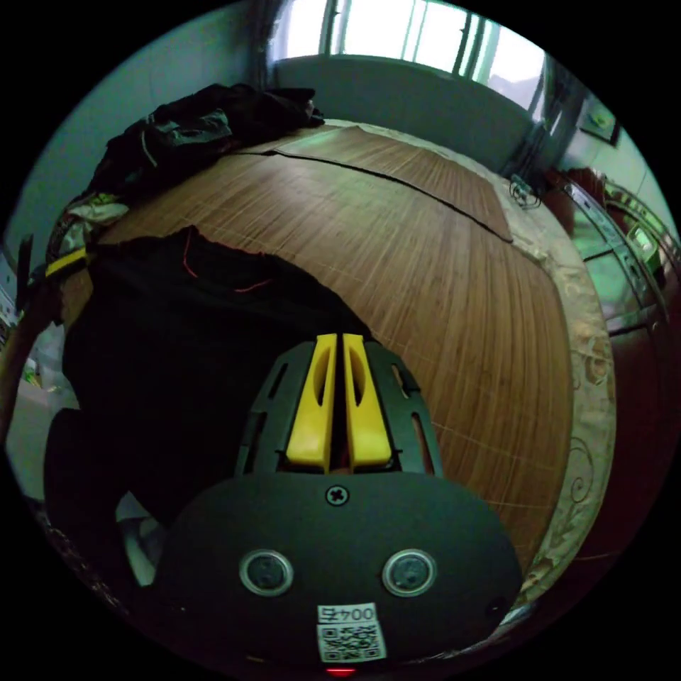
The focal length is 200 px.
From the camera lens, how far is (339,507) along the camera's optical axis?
0.04 metres

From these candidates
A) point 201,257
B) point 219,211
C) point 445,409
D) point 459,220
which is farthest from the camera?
point 459,220

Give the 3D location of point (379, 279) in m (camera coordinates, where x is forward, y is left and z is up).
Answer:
(0.242, -0.048, 0.084)

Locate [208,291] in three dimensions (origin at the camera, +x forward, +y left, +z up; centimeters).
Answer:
(20.5, 16.4, 6.6)

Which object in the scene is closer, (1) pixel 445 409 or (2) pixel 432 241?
(1) pixel 445 409

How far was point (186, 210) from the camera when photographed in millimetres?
280

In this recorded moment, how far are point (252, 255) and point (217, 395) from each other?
18.7 cm

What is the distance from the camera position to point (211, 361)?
16.9 centimetres

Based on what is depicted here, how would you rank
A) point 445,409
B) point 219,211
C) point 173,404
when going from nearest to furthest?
point 173,404 < point 445,409 < point 219,211

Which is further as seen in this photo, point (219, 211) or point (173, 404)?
point (219, 211)

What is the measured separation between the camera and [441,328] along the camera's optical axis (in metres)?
0.23

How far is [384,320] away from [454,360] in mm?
96

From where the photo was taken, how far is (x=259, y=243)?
250 mm

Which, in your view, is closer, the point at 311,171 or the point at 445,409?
the point at 445,409

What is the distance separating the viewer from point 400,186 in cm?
35.6

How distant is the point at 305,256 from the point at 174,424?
0.815 feet

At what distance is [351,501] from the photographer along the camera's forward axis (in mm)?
43

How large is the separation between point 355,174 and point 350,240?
259 millimetres

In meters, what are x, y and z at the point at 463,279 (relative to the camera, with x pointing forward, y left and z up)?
(0.265, -0.190, 0.103)

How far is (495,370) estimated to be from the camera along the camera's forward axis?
0.21 m

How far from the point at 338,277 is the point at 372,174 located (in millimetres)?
360

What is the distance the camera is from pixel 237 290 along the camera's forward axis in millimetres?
208

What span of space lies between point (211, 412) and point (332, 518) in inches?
6.37
